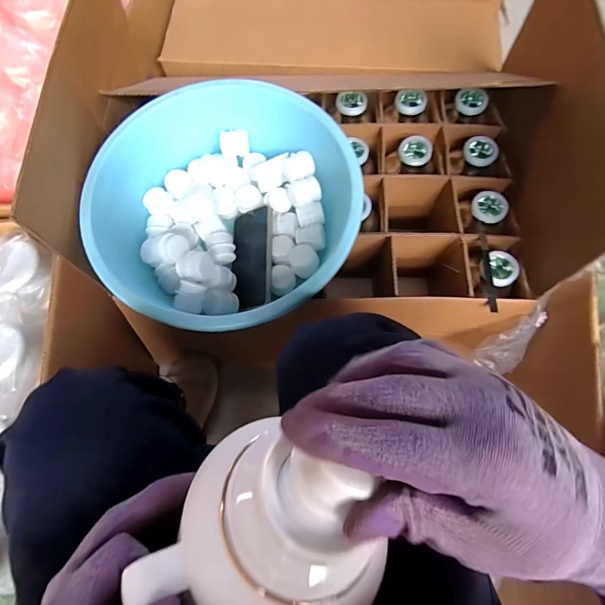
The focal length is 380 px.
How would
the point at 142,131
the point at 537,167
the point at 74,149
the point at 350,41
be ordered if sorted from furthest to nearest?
the point at 350,41, the point at 537,167, the point at 142,131, the point at 74,149

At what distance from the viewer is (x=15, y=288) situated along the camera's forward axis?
550 mm

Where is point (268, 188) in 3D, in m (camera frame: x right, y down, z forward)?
(-0.054, -0.181, 0.603)

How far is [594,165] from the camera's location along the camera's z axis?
46.2 cm

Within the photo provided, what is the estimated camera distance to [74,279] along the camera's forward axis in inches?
22.43

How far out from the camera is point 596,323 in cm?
52.1

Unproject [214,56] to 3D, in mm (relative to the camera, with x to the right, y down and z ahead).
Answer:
(-180, -501, 774)

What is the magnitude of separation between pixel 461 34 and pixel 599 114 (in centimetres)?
48.2

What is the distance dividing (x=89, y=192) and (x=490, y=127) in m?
0.691

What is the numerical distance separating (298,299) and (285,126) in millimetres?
286

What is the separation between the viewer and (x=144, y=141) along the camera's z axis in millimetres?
555

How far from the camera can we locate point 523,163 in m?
0.656

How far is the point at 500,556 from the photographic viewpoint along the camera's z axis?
15.0 cm

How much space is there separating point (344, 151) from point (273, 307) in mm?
233

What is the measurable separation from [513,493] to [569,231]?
19.56 inches

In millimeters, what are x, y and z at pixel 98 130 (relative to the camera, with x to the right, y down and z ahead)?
(-301, -254, 561)

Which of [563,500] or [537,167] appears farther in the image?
[537,167]

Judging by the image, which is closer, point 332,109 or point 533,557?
point 533,557

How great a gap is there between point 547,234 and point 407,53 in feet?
1.708

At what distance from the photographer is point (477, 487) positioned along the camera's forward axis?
142mm

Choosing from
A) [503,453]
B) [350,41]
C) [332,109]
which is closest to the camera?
[503,453]

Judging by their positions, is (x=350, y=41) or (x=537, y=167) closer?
(x=537, y=167)

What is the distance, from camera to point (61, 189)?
0.474 metres
